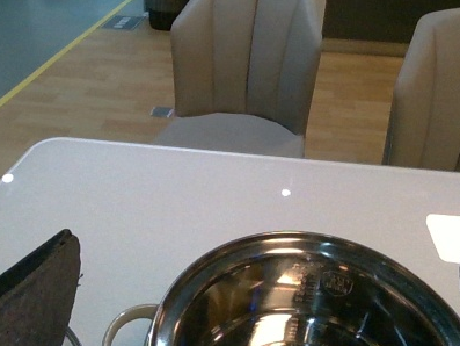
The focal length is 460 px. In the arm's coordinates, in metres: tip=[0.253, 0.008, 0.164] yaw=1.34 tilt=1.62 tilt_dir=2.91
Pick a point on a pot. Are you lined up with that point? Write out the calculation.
Pot: at (321, 252)
Where the gripper would land, going straight down: below the image
Gap right in the image ≈ 0.081 m
Gap up in the image ≈ 0.241 m
Image right, in the arm's axes = (cos(yaw), sin(yaw)) = (cos(1.34), sin(1.34)) = (0.229, 0.973)
Image up, in the arm's axes = (-sin(yaw), cos(yaw)) = (-0.973, 0.229)
Move = gap right · image right + gap up · image up = 0.081 · (0.229, 0.973) + 0.241 · (-0.973, 0.229) = (-0.216, 0.134) m
Target = tip + move = (0.253, 0.008) + (-0.216, 0.134) = (0.037, 0.142) m
Length of the move = √((-0.216)² + 0.134²) = 0.254 m
Lined up (within 0.02 m)? 0.254 ≥ 0.02, so no
